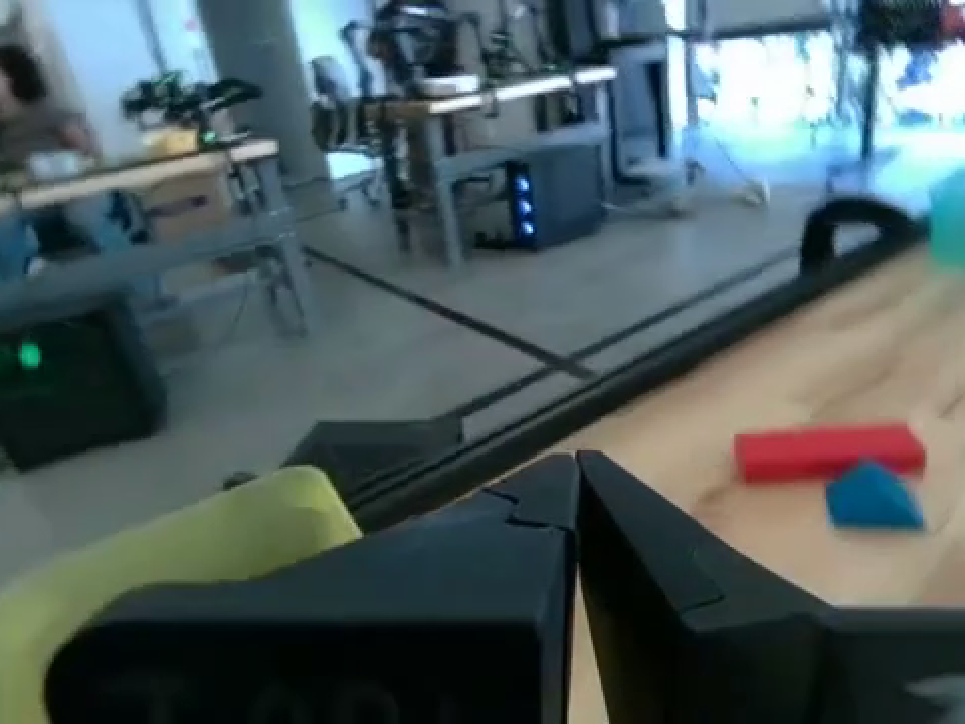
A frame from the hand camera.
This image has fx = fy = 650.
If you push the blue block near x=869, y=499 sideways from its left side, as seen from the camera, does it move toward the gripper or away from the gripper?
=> away from the gripper
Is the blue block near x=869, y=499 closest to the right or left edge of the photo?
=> right
